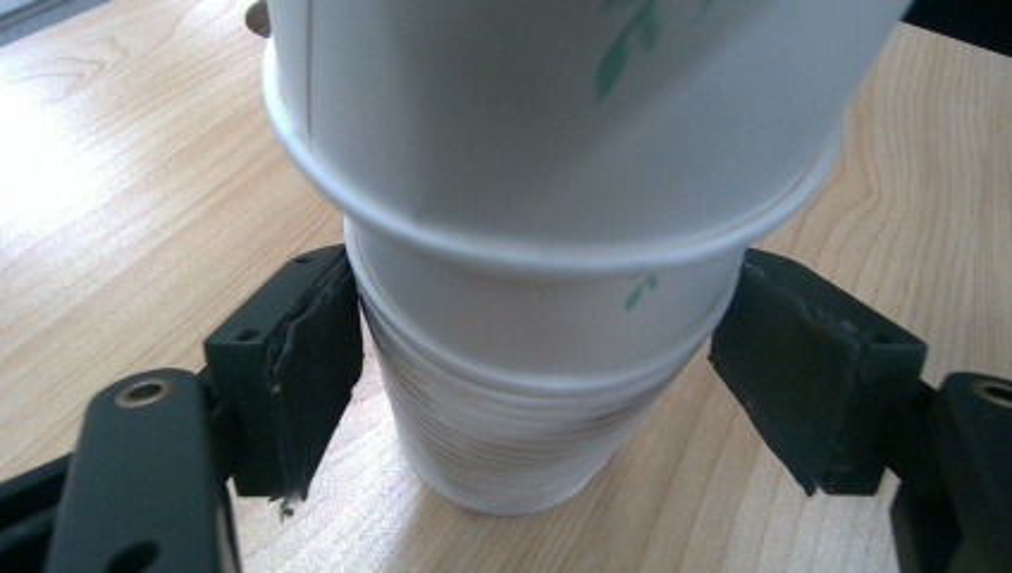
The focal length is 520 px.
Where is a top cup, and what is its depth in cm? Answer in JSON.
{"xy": [528, 132], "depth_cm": 4.1}
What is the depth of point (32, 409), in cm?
16.2
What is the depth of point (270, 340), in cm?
7.0
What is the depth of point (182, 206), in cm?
21.2
